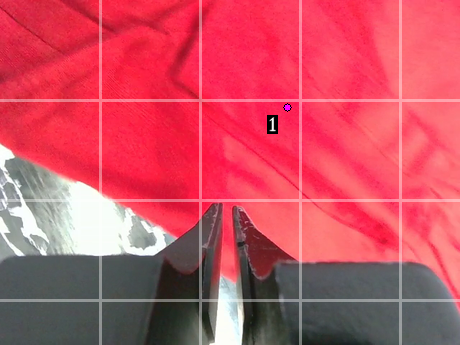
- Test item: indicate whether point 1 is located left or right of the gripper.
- Right.
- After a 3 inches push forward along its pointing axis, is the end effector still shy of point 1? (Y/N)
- N.
